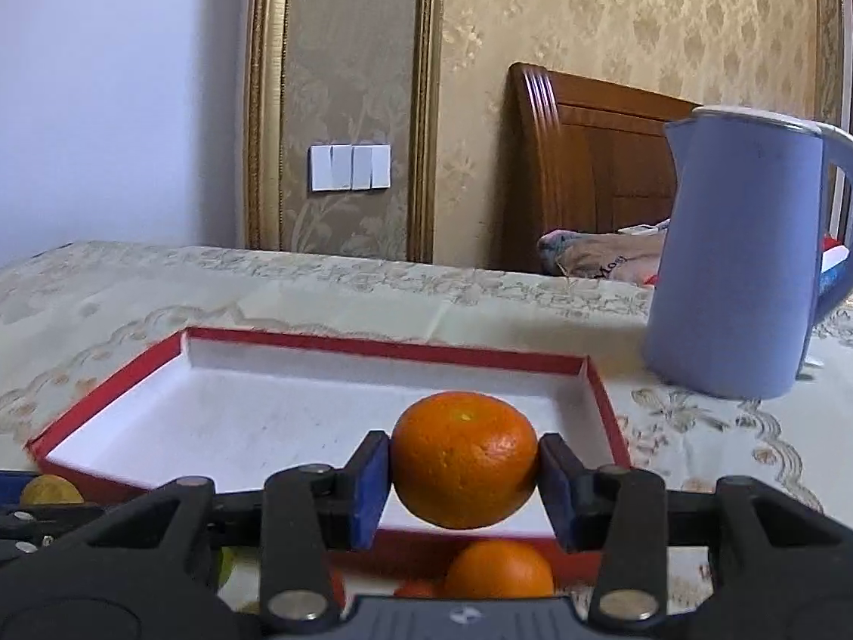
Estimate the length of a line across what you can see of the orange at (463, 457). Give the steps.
Real size ≈ 3.5 cm
Endpoints: (463, 392), (463, 529)
Apparent size = 529 - 392 = 137 px
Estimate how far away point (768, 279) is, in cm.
40.3
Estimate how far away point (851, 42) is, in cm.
244.2
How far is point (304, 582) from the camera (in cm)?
6.2
